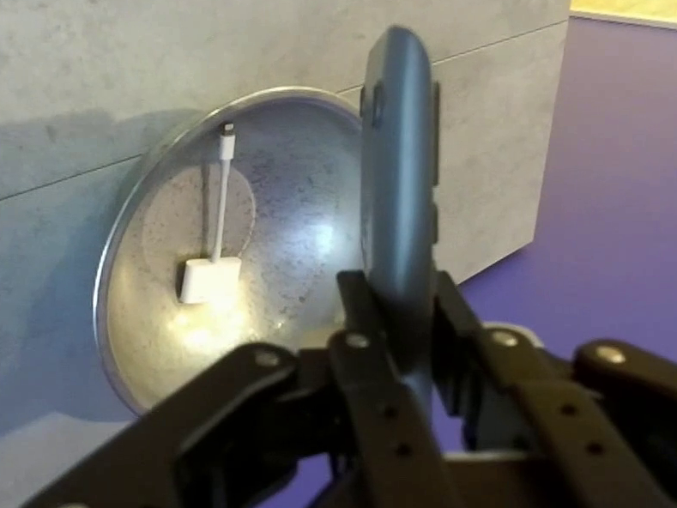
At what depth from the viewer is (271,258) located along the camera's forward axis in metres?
0.422

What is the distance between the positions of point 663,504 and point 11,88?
11.71 inches

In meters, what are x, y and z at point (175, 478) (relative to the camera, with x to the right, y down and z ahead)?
(-0.024, 0.032, 0.090)

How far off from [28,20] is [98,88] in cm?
4.6

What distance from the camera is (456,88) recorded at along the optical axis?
50.5 cm

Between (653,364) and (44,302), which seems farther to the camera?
(44,302)

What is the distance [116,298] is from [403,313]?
0.763 feet

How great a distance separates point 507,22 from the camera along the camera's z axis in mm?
517

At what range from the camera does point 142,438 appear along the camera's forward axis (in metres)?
0.096

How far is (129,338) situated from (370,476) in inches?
11.16

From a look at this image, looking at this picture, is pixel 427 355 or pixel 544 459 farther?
pixel 427 355

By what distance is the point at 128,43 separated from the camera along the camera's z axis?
0.310 m

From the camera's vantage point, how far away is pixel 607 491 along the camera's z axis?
0.267ft

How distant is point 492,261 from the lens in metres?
0.663

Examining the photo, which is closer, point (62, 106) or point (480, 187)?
point (62, 106)

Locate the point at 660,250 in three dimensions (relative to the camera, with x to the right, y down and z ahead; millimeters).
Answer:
(332, -4, 689)

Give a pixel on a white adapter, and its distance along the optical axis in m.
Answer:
(211, 279), 0.396 m

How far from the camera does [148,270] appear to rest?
37.0cm
